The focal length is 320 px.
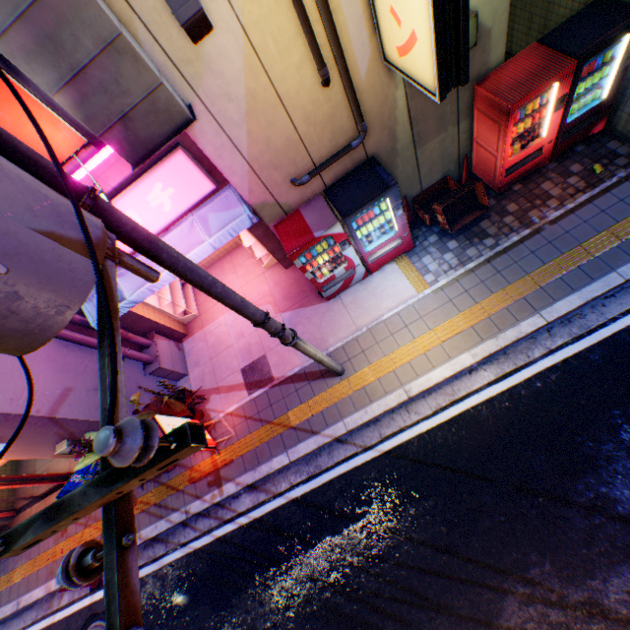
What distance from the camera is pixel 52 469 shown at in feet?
30.3

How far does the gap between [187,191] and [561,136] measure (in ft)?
23.6

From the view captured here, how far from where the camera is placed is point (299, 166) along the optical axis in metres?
5.51

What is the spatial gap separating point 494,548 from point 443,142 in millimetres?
7230

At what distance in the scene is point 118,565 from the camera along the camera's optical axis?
3.80ft

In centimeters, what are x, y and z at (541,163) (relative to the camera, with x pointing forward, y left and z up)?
(652, -470, 313)

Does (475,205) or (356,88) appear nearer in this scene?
(356,88)

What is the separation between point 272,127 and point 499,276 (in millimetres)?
4948

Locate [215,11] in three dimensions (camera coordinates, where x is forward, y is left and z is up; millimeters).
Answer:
(3588, 1138, 3459)

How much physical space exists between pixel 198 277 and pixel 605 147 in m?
8.21

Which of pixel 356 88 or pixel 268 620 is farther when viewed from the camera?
pixel 268 620

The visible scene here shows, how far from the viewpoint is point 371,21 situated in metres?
4.24

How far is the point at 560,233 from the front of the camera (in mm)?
6008

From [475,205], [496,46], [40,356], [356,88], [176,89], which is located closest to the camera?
[176,89]

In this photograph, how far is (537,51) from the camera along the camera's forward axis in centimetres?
523

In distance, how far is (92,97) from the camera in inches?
134

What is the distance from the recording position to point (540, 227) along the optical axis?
20.3 feet

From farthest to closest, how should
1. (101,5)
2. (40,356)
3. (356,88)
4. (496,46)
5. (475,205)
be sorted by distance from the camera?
1. (475,205)
2. (40,356)
3. (496,46)
4. (356,88)
5. (101,5)

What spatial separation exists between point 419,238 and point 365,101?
315 centimetres

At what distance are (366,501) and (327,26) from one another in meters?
7.37

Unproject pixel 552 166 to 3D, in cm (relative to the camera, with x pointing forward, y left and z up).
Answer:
(657, -496, 309)

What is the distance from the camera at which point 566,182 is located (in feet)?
20.8

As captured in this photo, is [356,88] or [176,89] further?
[356,88]
